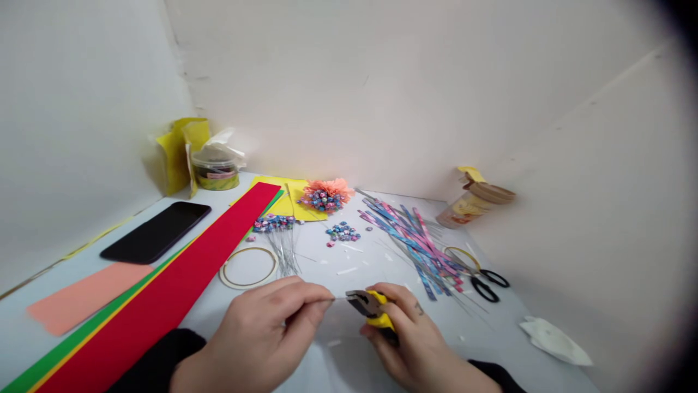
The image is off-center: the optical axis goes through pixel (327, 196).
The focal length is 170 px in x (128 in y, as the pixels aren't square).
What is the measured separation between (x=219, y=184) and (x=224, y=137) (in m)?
0.159

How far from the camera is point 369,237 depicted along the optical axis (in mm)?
402

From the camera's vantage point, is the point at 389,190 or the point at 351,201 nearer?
the point at 351,201

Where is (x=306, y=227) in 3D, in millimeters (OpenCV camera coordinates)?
(-47, 92, 389)

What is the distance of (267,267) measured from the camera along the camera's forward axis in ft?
0.966

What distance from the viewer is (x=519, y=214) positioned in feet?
1.410

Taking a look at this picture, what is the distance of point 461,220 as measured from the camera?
471mm

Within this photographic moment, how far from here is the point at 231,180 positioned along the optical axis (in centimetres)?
44.3

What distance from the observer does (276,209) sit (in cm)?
41.1

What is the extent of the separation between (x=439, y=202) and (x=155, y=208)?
821 mm

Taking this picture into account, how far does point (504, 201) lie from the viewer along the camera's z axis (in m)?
0.396

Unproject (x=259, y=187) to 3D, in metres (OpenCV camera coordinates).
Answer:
(-0.180, -0.034, 0.461)

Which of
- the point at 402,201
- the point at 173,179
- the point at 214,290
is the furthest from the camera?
the point at 402,201

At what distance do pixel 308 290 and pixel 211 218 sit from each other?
0.319 m

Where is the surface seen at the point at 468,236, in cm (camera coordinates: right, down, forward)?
(39.9, 14.9, 48.1)

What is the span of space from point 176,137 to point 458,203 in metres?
0.673

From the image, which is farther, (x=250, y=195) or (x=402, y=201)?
(x=402, y=201)

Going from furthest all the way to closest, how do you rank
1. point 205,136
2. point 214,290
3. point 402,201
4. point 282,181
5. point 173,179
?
point 402,201 → point 282,181 → point 205,136 → point 173,179 → point 214,290

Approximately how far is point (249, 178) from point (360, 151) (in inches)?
15.07

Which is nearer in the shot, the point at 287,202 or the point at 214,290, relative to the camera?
the point at 214,290

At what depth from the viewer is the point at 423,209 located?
55.9 centimetres

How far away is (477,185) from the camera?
0.425 m

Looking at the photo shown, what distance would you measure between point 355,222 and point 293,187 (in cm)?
21.7
